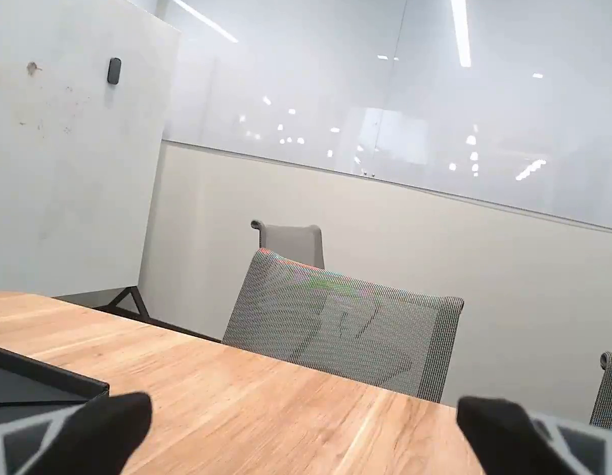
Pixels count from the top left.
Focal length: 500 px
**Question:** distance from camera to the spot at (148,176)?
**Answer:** 2.77 metres.

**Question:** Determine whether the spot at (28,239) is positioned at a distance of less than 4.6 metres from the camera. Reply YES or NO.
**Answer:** YES.

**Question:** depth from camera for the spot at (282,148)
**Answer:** 2.77 metres.

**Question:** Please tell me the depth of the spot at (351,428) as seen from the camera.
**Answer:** 0.66 metres.

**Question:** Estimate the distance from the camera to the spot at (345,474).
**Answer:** 0.54 metres.

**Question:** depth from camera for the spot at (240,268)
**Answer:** 2.85 metres.

